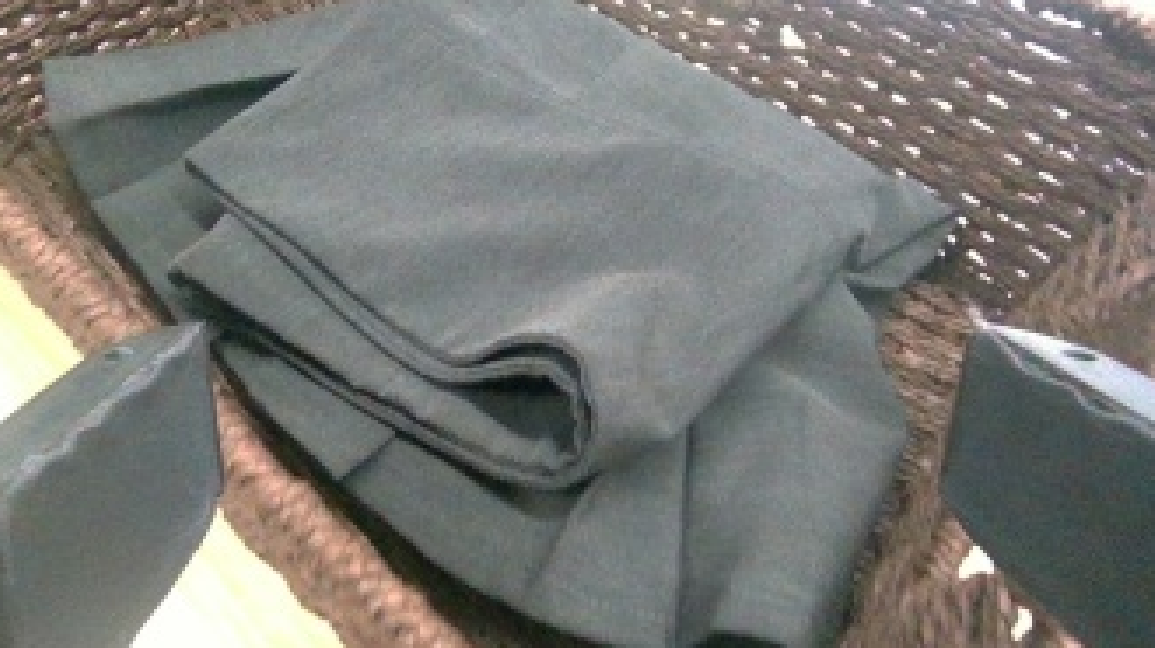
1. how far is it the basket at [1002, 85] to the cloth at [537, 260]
Around 0.169 metres.
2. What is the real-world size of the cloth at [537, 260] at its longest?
It comes to about 0.323 metres.
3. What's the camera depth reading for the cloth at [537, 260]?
The cloth at [537, 260] sits about 0.256 metres away.
